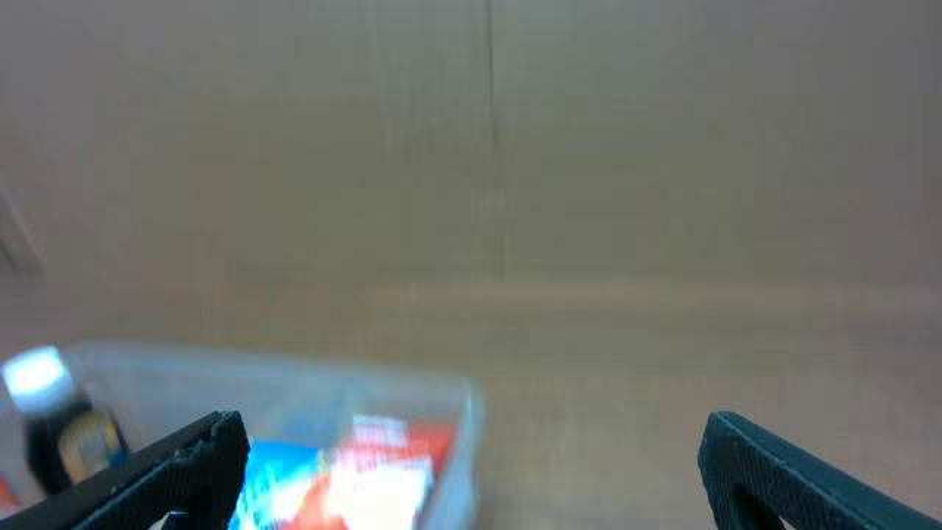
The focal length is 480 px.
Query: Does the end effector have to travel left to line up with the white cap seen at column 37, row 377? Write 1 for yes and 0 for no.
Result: 1
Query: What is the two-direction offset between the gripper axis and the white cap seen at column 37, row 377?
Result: It's 278 millimeters left and 123 millimeters down.
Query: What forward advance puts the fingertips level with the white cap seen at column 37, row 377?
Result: That'd be 173 millimeters.
